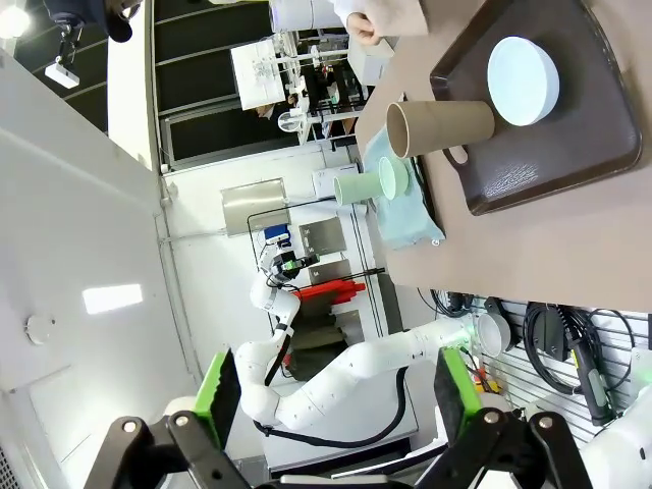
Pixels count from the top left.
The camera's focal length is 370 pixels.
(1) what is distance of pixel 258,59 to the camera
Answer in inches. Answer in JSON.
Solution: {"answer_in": 115.3}
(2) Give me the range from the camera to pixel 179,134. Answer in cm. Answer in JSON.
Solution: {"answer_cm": 412.9}
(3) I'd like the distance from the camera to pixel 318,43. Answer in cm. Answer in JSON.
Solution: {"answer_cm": 315.8}
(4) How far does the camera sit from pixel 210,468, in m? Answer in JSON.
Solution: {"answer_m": 0.077}
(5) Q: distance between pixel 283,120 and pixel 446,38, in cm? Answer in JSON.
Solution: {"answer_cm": 282.7}
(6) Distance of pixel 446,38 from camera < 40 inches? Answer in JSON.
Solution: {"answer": true}
